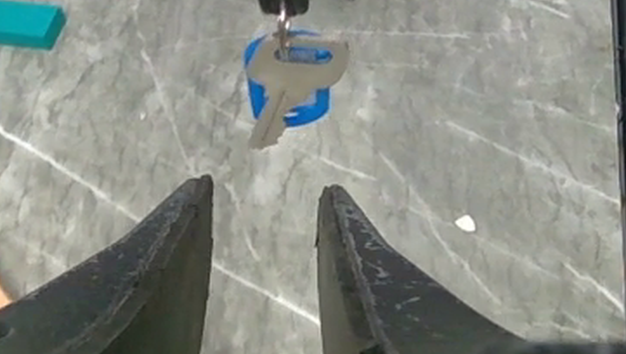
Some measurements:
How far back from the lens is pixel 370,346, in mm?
74 mm
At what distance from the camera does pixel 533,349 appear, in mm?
35 mm
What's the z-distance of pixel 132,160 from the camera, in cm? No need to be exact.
40 cm
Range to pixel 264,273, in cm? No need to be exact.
36 cm
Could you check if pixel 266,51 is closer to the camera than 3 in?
nope
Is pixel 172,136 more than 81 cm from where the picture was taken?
nope
